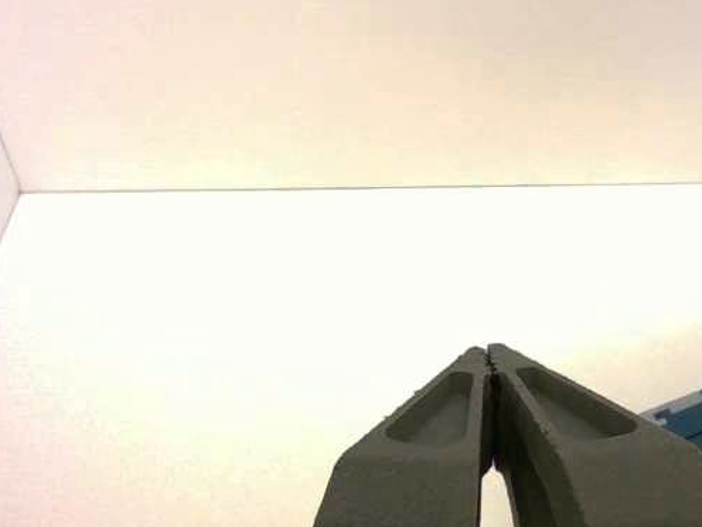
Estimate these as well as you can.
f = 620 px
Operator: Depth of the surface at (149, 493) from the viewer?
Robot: ~0.504m
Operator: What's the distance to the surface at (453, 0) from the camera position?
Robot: ~0.600m
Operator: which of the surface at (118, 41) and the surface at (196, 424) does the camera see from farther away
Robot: the surface at (118, 41)
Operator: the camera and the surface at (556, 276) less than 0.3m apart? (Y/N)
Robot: N
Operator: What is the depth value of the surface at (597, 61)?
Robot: ~0.647m
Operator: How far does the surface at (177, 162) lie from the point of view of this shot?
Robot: ~0.724m
